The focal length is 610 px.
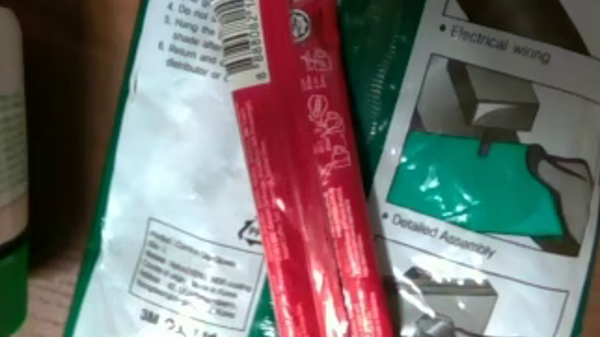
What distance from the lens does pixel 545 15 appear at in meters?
0.136

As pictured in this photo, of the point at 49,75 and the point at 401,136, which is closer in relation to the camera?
the point at 401,136

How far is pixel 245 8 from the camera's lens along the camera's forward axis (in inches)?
5.71

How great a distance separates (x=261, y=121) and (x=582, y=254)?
0.281 feet

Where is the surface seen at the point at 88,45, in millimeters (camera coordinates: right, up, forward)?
(-60, 35, 172)

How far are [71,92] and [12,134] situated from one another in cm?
3.1

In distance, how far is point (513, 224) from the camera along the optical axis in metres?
0.145

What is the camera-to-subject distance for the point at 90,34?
0.172m

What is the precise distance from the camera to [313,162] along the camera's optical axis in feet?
0.476

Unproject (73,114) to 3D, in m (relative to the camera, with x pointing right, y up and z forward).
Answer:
(-0.065, 0.016, 0.176)

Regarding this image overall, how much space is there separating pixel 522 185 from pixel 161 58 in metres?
0.097

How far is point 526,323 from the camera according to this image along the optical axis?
0.150 meters

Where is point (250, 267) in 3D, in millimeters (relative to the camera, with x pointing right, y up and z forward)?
(-13, -26, 164)

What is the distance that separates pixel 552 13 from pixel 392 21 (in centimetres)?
3.7

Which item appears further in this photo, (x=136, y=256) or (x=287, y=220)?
(x=136, y=256)

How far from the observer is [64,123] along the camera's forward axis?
6.95 inches

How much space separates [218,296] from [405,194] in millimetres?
58

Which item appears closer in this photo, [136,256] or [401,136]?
[401,136]

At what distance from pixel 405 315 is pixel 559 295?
0.126ft

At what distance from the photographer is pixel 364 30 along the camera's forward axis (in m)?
0.146

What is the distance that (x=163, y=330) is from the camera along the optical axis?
0.552 ft
